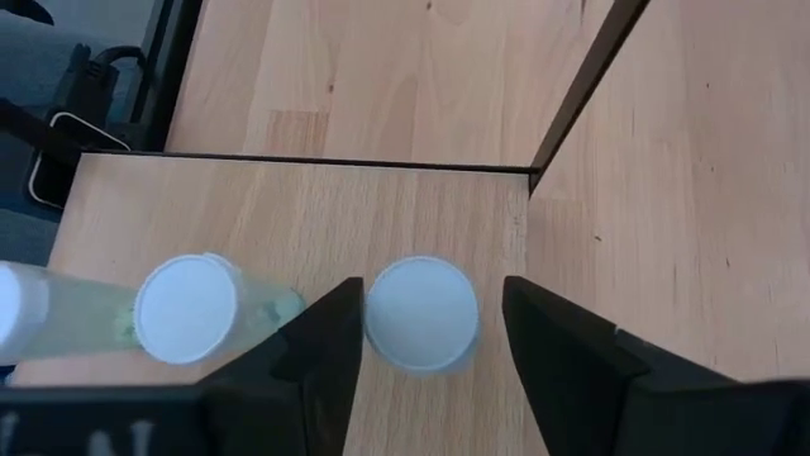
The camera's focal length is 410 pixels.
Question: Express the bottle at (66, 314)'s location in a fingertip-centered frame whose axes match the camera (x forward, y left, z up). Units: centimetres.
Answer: (0.7, 10.7, -0.6)

